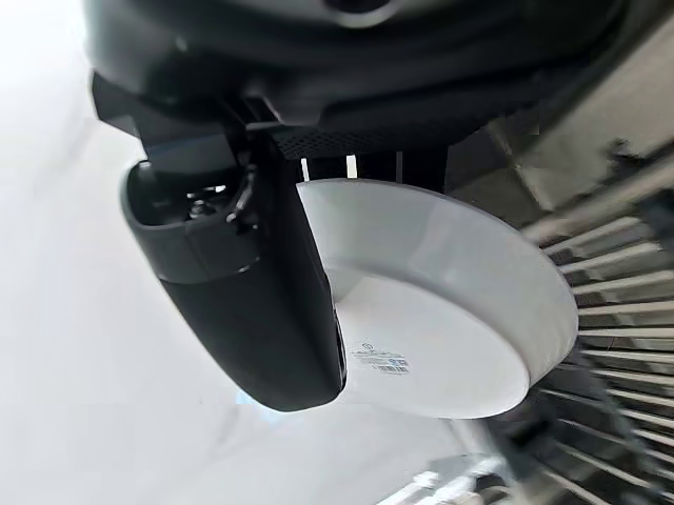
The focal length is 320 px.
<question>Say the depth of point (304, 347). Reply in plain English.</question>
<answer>The z-distance from the camera to point (304, 347) is 2.6 inches.</answer>
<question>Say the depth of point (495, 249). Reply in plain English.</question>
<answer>The z-distance from the camera to point (495, 249) is 3.7 inches.</answer>
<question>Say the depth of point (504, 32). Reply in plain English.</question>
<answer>The z-distance from the camera to point (504, 32) is 1.6 inches.</answer>
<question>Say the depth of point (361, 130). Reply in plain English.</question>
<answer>The z-distance from the camera to point (361, 130) is 2.6 inches.</answer>
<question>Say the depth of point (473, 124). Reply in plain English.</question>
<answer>The z-distance from the camera to point (473, 124) is 2.6 inches.</answer>
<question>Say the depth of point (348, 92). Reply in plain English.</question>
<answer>The z-distance from the camera to point (348, 92) is 1.9 inches.</answer>
